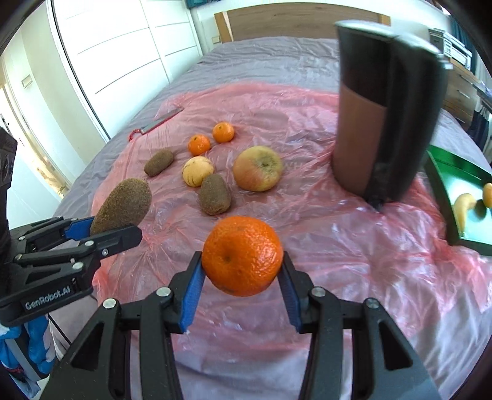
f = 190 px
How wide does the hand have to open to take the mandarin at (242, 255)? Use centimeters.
I'd say 4.3 cm.
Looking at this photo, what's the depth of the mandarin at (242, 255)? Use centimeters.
Around 9.0 cm.
